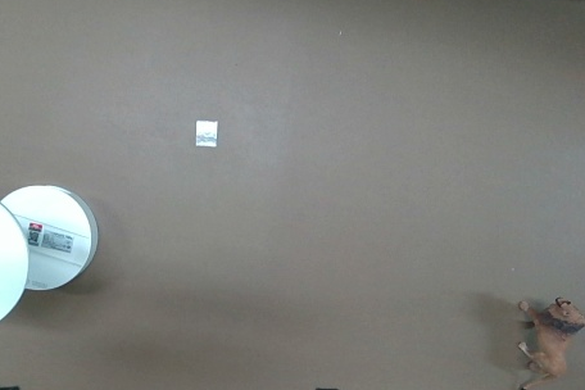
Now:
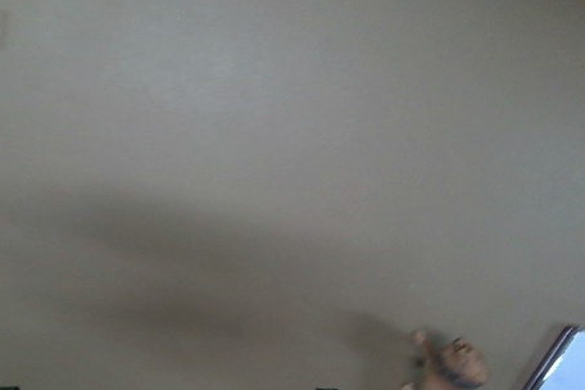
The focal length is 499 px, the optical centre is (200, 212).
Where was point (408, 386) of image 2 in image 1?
[523, 344]
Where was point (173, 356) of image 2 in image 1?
[350, 343]
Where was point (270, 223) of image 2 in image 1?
[405, 238]
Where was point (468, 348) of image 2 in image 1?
[567, 302]
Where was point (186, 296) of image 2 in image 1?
[354, 298]
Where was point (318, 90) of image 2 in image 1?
[425, 143]
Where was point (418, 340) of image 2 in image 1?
[524, 308]
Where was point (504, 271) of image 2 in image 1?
[576, 249]
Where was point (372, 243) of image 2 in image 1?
[478, 242]
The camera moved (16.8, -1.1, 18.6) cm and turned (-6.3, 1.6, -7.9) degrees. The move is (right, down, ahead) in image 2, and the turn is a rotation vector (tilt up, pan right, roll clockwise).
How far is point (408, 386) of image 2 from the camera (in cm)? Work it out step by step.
Match in image 1: (523, 344)
Lens distortion: small
Without the rotation = (523, 344) rotated by (6.3, -1.6, 7.9) degrees = (479, 325)
Parallax in x = 479 - 408 = 71 px
Pixels from centre = 479 - 200 = 279 px
Depth = (focal length * move right - pixels from centre * move ahead) / parallax = (499 * 16.8 - 279 * 18.6) / 71 = (8383.2 - 5189.4) / 71 = 3193.8 / 71 = 45.0 cm
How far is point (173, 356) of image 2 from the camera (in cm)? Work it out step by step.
Match in image 1: (350, 343)
Lens distortion: small
Without the rotation = (350, 343) rotated by (6.3, -1.6, 7.9) degrees = (316, 303)
Parallax in x = 316 - 173 = 143 px
Pixels from centre = 316 - 200 = 116 px
Depth = (focal length * move right - pixels from centre * move ahead) / parallax = (499 * 16.8 - 116 * 18.6) / 143 = (8383.2 - 2157.6) / 143 = 6225.6 / 143 = 43.5 cm
